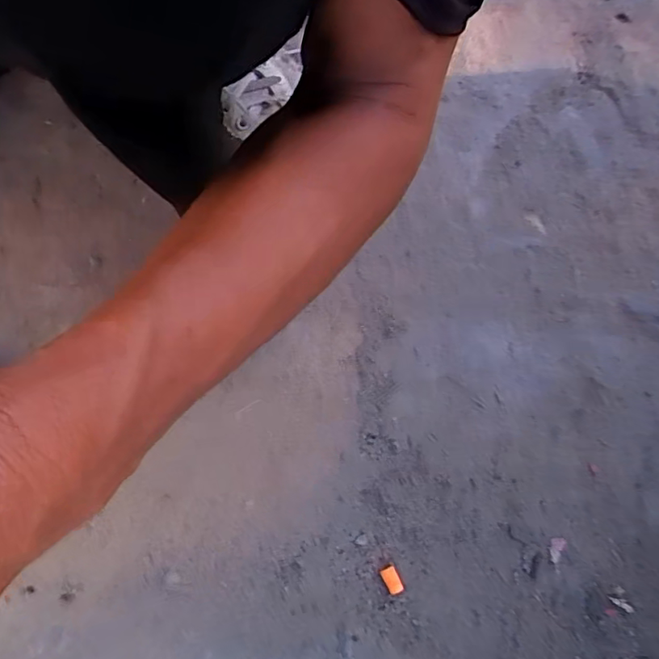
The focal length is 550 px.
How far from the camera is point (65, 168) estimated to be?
0.470 meters

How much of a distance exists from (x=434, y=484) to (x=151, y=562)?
208 mm

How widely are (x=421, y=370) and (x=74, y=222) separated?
1.029 ft

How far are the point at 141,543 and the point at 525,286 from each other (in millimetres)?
353

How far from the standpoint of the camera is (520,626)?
37.9 centimetres

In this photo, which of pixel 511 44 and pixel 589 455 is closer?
pixel 589 455

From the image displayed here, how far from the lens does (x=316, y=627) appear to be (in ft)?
1.218

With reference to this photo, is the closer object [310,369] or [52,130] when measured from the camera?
[310,369]

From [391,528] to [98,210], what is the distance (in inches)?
13.71

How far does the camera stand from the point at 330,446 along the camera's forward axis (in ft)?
1.352

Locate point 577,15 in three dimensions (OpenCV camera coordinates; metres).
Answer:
(0.226, -0.285, 0.502)

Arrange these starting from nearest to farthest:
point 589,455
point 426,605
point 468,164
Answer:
point 426,605 < point 589,455 < point 468,164

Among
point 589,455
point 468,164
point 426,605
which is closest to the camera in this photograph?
point 426,605

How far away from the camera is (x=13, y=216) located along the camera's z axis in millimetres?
468

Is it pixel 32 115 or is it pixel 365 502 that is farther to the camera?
pixel 32 115

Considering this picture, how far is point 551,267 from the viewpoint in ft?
1.500

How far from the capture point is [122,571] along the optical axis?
38.3cm

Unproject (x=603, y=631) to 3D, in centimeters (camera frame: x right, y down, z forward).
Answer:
(18.8, 20.7, 37.9)

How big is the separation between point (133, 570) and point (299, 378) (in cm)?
17.7

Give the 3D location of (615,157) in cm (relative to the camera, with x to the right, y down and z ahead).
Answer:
(24.1, -14.5, 46.5)

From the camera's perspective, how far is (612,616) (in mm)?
382

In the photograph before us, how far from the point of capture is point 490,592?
38.4 cm

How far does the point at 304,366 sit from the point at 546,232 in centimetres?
22.8
